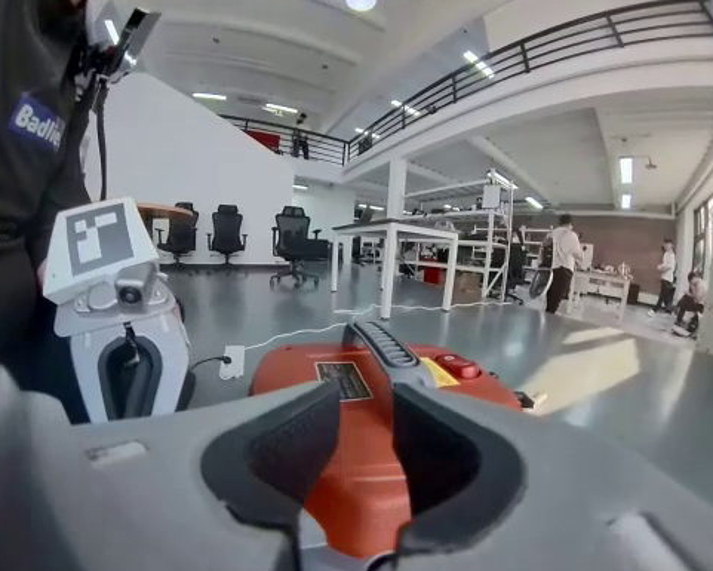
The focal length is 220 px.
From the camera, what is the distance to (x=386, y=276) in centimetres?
155.6

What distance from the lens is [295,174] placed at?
4940mm

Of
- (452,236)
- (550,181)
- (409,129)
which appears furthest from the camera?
(550,181)

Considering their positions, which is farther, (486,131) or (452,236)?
(486,131)

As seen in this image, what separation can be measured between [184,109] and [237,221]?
2266mm

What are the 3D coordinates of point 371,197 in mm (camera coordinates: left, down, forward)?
(-459, -2759, 6727)

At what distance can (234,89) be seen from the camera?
201.34 inches

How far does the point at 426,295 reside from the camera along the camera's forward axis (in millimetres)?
2524

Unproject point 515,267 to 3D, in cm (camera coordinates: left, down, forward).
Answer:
(-265.9, -26.2, 326.4)

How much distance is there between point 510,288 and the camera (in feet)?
11.507

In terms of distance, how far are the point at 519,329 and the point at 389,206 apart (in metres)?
3.228

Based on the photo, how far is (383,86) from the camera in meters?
4.446

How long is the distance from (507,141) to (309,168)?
14.322 ft

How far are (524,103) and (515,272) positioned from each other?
100.64 inches

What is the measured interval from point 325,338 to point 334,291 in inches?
50.94

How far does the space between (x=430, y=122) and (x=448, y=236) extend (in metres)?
2.379

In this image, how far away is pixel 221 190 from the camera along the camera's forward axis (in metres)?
3.260

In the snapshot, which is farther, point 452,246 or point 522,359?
point 452,246

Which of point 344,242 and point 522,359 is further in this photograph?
point 344,242

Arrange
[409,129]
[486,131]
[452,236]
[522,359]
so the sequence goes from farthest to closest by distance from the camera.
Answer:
[409,129], [486,131], [452,236], [522,359]

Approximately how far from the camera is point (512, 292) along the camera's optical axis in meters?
3.546

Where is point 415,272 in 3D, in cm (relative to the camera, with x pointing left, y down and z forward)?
(-106.9, -23.4, 394.7)

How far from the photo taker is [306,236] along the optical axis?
9.940 feet
